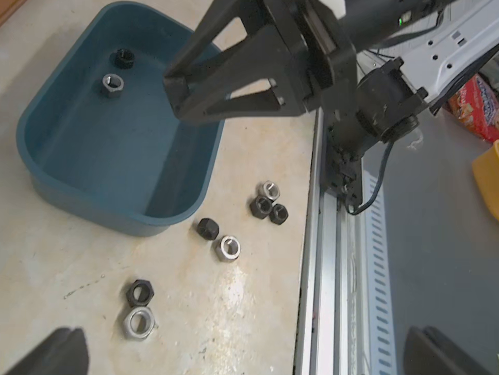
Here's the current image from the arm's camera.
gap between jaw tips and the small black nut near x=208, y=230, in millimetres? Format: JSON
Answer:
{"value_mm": 264}
